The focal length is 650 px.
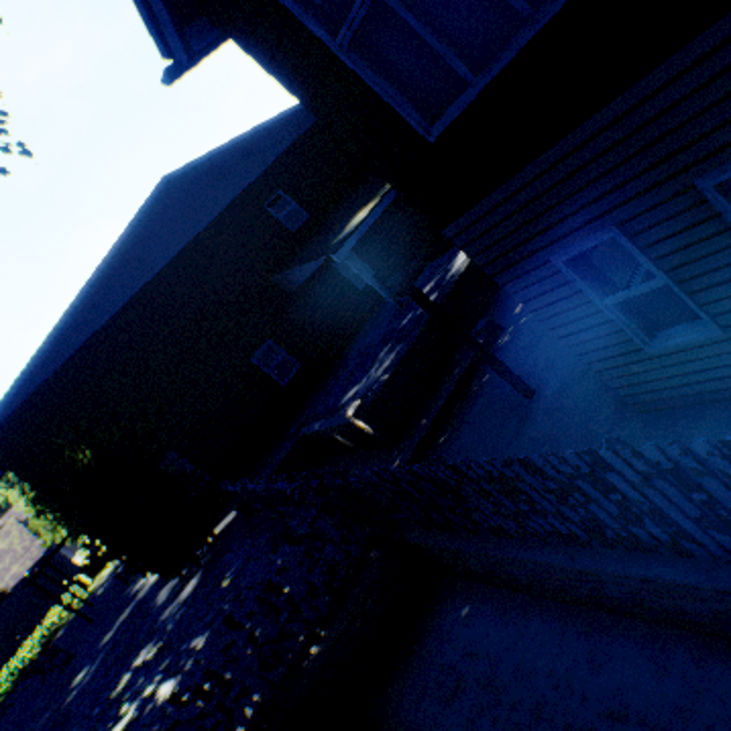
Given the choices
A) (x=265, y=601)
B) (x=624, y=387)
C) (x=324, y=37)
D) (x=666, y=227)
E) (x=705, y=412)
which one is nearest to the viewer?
(x=666, y=227)

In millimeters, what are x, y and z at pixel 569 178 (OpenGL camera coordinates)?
(1878, 1731, -5640)

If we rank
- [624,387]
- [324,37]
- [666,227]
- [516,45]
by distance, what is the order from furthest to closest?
[624,387]
[324,37]
[666,227]
[516,45]

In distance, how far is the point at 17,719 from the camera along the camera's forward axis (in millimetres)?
29246

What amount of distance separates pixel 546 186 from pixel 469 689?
560cm

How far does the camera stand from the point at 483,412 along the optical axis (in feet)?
41.5

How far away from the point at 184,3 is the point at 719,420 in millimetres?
7245

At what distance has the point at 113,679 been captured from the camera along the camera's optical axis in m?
19.2

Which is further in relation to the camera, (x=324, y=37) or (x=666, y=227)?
(x=324, y=37)

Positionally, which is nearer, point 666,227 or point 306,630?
point 666,227

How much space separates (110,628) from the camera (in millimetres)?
25784

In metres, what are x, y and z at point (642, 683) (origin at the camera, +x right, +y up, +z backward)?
(2.40, -2.68, -5.66)

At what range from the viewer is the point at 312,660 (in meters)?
9.07

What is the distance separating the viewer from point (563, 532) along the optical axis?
5.70 metres

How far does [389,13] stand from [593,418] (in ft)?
19.9

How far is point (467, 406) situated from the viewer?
44.7ft

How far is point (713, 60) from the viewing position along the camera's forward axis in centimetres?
398

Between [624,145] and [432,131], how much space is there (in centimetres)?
203

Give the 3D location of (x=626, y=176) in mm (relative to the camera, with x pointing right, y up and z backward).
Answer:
(2254, 1640, -5228)

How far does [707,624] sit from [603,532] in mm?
1110

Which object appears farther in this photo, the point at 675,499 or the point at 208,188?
the point at 208,188

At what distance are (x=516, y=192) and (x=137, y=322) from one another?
64.5ft

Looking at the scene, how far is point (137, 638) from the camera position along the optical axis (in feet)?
66.5
